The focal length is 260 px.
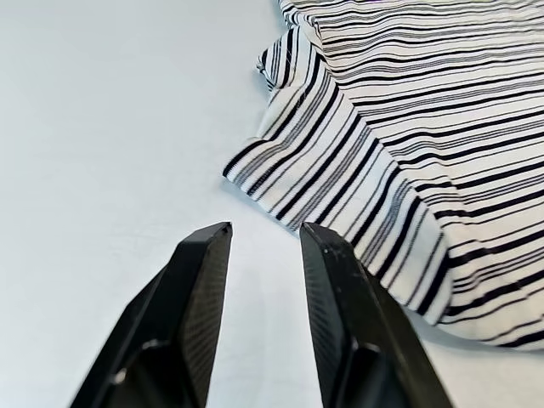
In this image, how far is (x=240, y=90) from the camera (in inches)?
7.83

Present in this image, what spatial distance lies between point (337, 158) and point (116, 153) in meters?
0.15

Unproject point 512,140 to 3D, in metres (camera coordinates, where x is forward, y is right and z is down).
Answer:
(0.186, 0.173, -0.056)

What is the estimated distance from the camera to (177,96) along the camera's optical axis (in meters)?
0.19

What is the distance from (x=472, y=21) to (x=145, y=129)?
0.32 metres

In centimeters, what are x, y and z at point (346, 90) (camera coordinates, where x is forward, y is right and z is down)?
(20.2, 5.7, -10.0)

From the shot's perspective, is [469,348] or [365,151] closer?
[469,348]

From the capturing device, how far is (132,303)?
6.0 centimetres

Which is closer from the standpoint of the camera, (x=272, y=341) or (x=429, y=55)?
(x=272, y=341)

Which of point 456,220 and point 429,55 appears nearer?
point 456,220

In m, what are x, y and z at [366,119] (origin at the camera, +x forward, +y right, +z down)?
(0.190, 0.069, -0.073)

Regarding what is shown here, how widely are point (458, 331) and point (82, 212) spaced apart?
21.7 cm

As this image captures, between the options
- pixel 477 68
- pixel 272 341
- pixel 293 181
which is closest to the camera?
pixel 272 341

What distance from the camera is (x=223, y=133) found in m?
0.18

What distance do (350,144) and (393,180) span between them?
38mm

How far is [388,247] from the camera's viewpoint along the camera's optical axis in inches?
5.82

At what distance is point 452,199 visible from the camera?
0.16 meters

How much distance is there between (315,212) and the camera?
0.519 ft

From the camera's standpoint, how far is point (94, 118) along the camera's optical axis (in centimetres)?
18.3

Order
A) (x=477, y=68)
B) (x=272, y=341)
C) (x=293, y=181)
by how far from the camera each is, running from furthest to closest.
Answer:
(x=477, y=68) → (x=293, y=181) → (x=272, y=341)

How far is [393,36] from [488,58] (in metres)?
0.09

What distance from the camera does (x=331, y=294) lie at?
6.1 centimetres

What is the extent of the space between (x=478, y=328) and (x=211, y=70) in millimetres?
243
